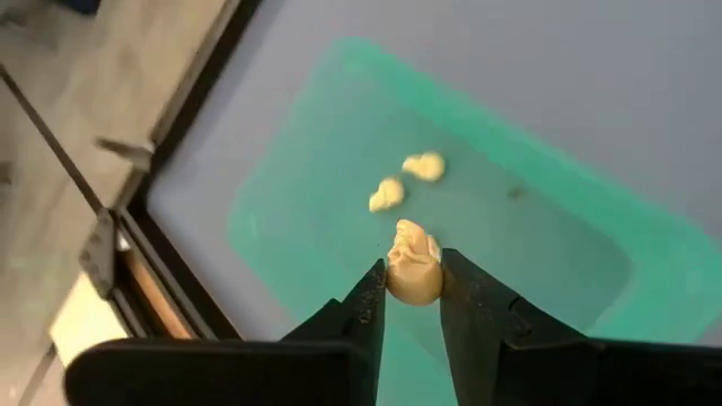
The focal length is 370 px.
(1) Which one is closer to the lens, the teal tray at (340,135) or the cream trinket at (414,265), in this image?
Solution: the cream trinket
(2) Which one is closer to the lens, the spot at pixel (115,326) or the spot at pixel (195,323), in this image?
Solution: the spot at pixel (195,323)
(3) Which one is closer to the lens, the spot at pixel (26,97) or the spot at pixel (99,200), in this image?
Solution: the spot at pixel (99,200)
(4) Which one is closer to the lens, the spot at pixel (529,63) or the spot at pixel (125,328), in this image?
Solution: the spot at pixel (529,63)
(5) How far into the scene is the spot at pixel (287,324), counting from the camera?
Solution: about 10.1 inches
